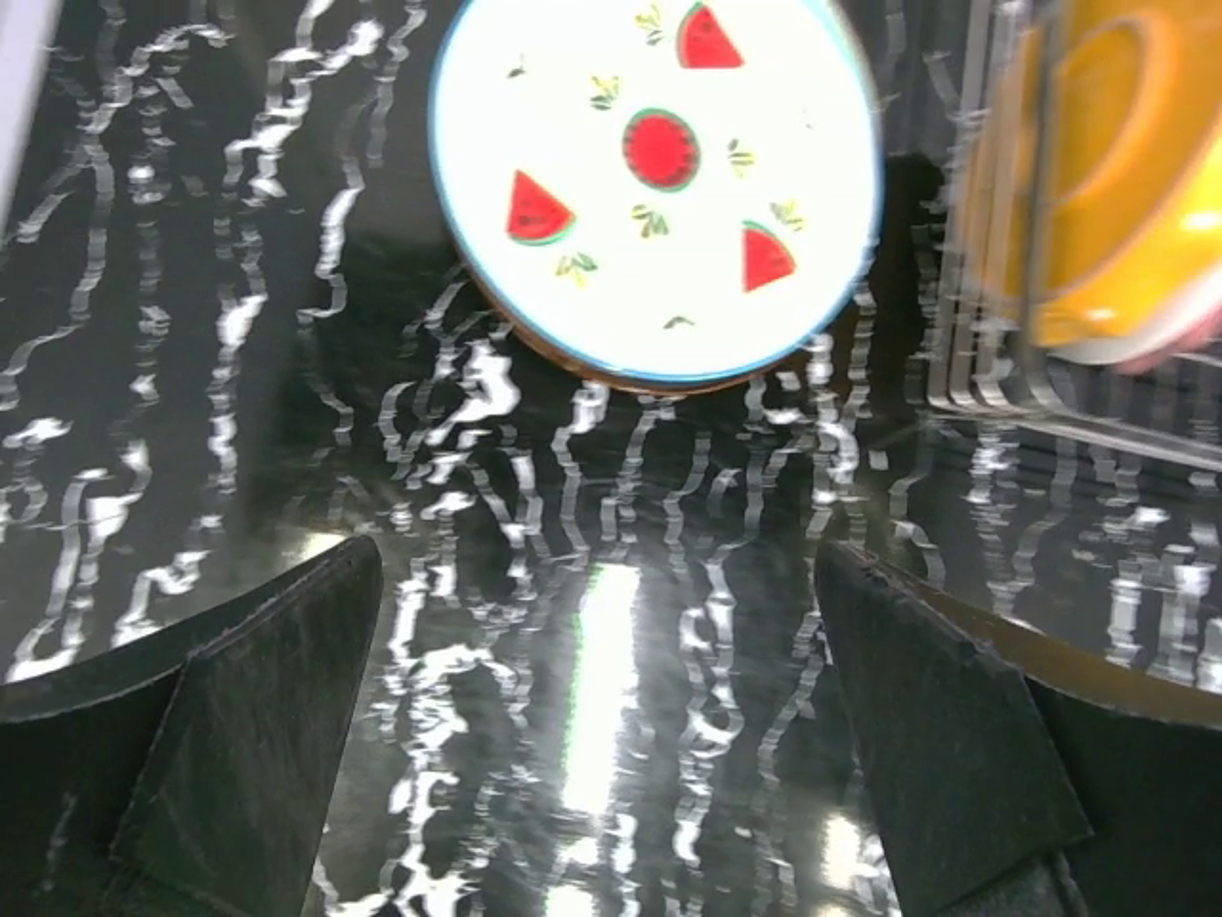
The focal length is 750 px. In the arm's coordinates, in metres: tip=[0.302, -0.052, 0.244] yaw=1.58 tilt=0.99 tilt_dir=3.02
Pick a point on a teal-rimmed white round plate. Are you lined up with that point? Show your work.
Teal-rimmed white round plate: at (655, 170)
Going straight down, the gripper lands at: (518, 552)
Error right in the picture: about 0.052 m
Error up in the picture: about 0.173 m
Picture right, in the arm's axes = (cos(yaw), sin(yaw)) = (cos(1.58), sin(1.58)) = (-0.009, 1.000)
Picture up, in the arm's axes = (-sin(yaw), cos(yaw)) = (-1.000, -0.009)
Move = error right * picture right + error up * picture up = 0.052 * (-0.009, 1.000) + 0.173 * (-1.000, -0.009) = (-0.173, 0.050) m
Target = tip + move = (0.302, -0.052) + (-0.173, 0.050) = (0.129, -0.002) m
Length of the move = sqrt((-0.173)^2 + 0.050^2) = 0.180 m
Lined up (within 0.02 m)? 0.180 >= 0.02, so no
